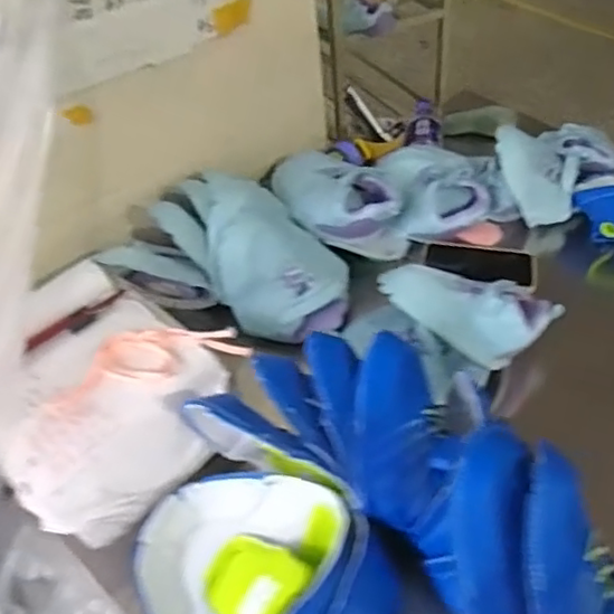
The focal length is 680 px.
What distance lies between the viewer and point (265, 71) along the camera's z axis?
3.114 ft

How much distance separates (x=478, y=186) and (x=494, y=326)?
299 millimetres

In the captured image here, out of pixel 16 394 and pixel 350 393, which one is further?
pixel 16 394

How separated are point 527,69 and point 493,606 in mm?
2571

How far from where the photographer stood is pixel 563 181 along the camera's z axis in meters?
0.980

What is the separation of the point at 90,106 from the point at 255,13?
0.242 meters

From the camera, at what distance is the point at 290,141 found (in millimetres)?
1038

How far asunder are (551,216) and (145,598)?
2.363ft

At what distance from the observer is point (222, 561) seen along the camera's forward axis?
65.2 centimetres

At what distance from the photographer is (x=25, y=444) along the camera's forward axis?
713 millimetres

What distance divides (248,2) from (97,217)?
1.072 ft

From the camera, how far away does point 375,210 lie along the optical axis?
0.918 m

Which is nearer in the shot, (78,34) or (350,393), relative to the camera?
(350,393)

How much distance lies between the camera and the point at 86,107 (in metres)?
0.818

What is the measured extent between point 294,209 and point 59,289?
0.986 ft

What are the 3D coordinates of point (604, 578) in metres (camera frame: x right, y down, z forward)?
(0.249, 0.228, 0.544)

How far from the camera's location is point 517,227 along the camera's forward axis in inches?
40.65

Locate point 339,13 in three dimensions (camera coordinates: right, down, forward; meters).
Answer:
(0.068, -0.583, 1.349)

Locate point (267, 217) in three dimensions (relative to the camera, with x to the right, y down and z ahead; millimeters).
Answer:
(-46, -116, 895)

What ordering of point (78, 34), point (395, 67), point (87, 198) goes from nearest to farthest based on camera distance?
point (78, 34) < point (87, 198) < point (395, 67)

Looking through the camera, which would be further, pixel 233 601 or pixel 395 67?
pixel 395 67

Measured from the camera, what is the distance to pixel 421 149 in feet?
3.545

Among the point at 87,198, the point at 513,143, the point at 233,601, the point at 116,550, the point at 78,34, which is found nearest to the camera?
the point at 233,601
